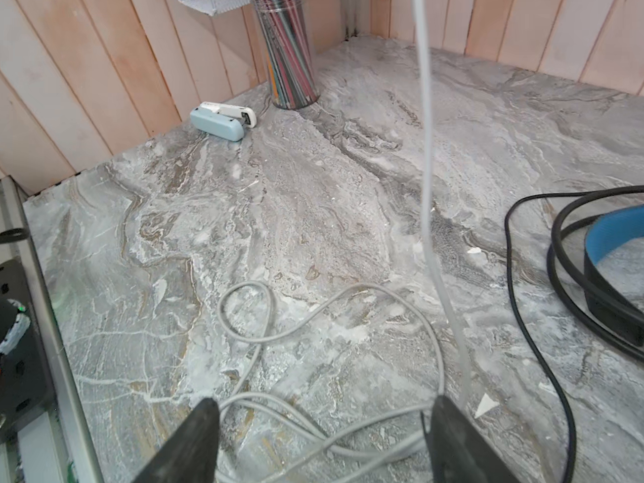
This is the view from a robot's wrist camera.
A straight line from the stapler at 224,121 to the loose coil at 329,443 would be 0.412 m long.
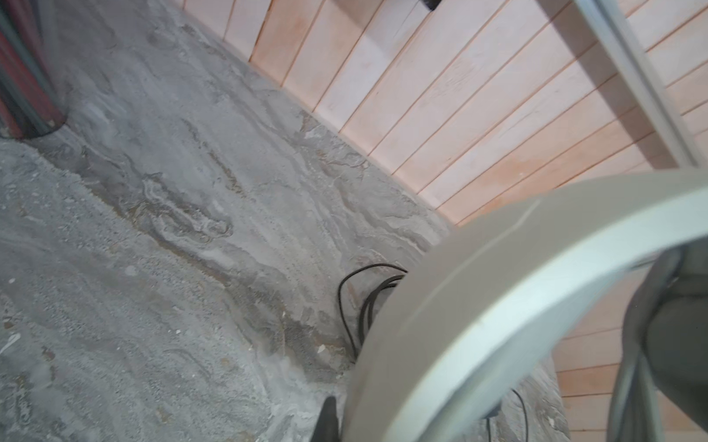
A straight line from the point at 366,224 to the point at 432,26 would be 0.309 m long.
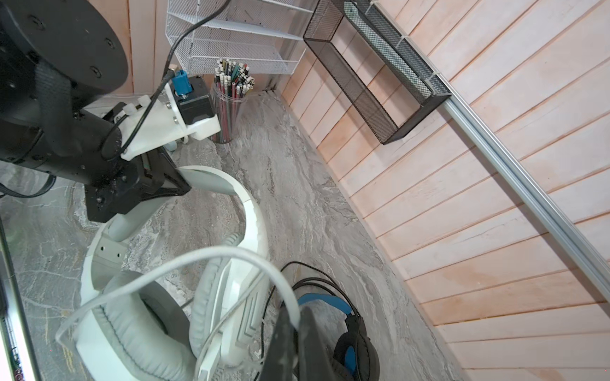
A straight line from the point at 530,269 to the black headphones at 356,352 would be 0.419 m long.
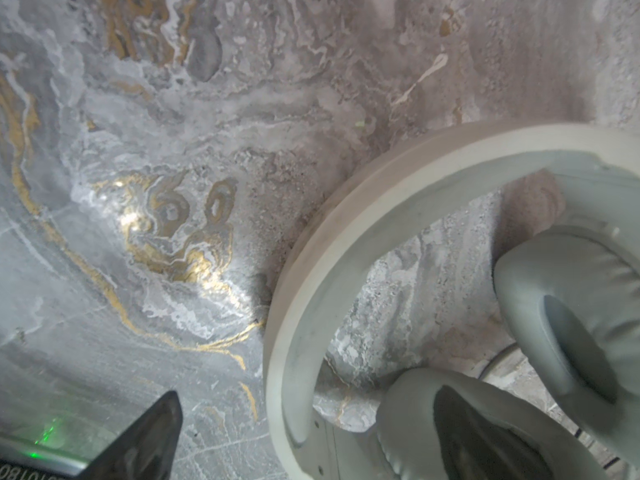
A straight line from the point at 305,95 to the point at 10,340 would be 0.149 m long.
